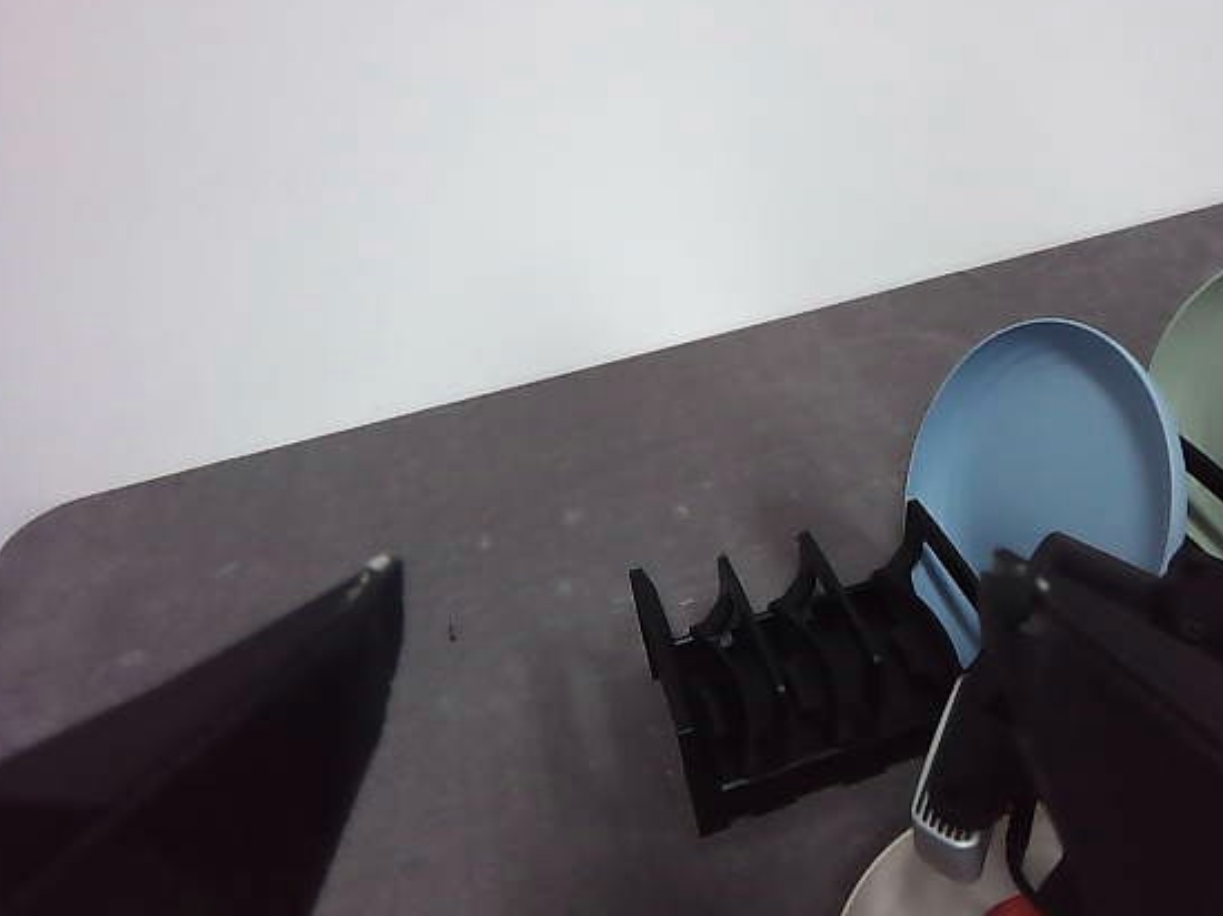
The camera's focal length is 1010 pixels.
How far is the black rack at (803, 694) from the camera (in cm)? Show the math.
Real size ≈ 12.7 cm
Opposite edges: (798, 563), (852, 781)
Size in the image = √((852 - 798)² + (781 - 563)²) = 225 px
Distance from the camera = focal length × real size / size in the image = 1010 × 12.7 / 225 = 57.0 cm
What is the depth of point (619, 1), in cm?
76.7
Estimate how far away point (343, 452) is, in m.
0.853
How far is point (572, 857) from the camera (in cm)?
51.7
